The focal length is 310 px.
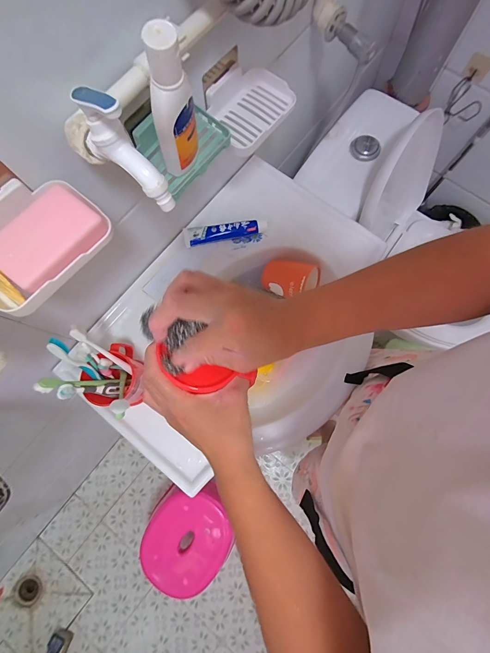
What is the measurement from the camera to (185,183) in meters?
0.41

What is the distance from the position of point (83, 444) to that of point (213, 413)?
4.028 feet

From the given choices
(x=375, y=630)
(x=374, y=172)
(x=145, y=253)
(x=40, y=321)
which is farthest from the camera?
(x=374, y=172)

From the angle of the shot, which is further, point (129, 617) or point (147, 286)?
point (129, 617)

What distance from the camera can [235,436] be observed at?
0.29 m

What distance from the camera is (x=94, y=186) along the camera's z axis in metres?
0.45

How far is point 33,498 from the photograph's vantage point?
115.1 centimetres

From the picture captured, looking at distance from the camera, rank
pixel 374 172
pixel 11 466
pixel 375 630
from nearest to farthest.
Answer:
1. pixel 375 630
2. pixel 374 172
3. pixel 11 466

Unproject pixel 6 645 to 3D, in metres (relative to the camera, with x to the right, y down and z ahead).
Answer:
(-0.875, 1.172, 1.145)

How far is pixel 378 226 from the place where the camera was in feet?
3.43

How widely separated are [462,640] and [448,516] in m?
0.06

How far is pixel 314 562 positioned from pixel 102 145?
1.334 ft

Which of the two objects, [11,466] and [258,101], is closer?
[258,101]

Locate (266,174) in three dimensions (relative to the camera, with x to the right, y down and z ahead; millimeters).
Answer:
(48, -331, 678)

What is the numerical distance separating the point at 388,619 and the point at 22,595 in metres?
1.61

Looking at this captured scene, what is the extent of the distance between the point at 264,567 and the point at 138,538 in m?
1.23

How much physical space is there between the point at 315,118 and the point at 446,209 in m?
0.75

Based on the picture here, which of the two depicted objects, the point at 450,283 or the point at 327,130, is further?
the point at 327,130

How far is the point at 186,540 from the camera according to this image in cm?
98.8

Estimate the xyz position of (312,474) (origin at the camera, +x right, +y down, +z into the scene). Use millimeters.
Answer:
(125, 277, 581)

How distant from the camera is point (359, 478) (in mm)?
317

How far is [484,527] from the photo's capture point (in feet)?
0.58

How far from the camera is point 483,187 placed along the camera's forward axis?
1.13 metres
